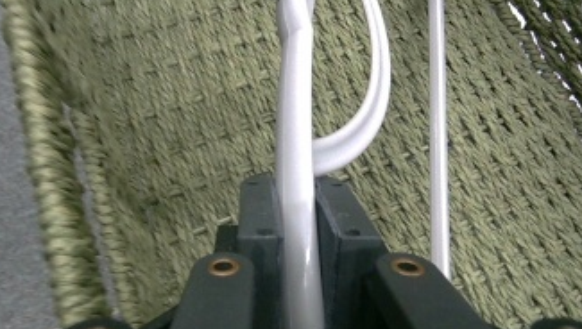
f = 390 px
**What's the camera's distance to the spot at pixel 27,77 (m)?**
0.087

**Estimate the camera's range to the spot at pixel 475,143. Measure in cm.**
22.5

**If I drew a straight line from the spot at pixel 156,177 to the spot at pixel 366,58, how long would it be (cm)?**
14.1

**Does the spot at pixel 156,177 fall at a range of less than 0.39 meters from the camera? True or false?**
True

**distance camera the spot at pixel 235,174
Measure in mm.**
204

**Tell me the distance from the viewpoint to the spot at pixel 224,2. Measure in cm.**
24.1

